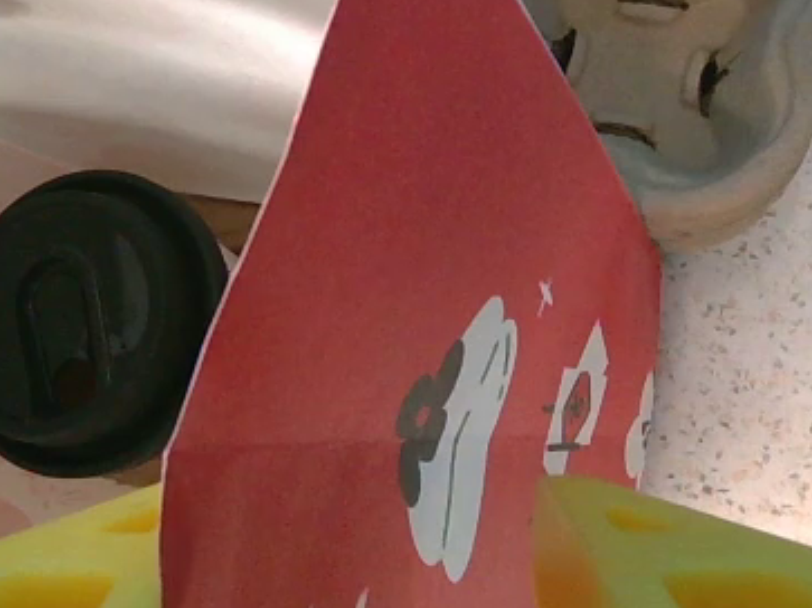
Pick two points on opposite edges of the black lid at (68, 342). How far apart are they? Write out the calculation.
True size ≈ 8.5 cm
Endpoints: (22, 468), (129, 176)
Apparent size = √((129 - 22)² + (468 - 176)²) = 311 px
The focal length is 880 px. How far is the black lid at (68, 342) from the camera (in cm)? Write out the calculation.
Depth = focal length × true size / apparent size = 880 × 8.5 / 311 = 24.1 cm
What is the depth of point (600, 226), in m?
0.175
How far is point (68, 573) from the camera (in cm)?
7.0
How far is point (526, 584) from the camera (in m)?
0.158
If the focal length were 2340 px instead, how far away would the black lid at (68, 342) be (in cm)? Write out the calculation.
Depth = focal length × true size / apparent size = 2340 × 8.5 / 311 = 64.0 cm
